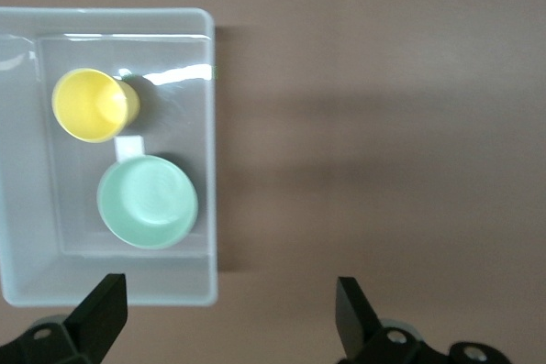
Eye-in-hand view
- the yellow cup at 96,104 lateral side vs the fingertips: left
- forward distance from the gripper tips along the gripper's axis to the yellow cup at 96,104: 29 centimeters
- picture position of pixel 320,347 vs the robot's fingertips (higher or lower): lower
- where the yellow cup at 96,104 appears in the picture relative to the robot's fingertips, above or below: above
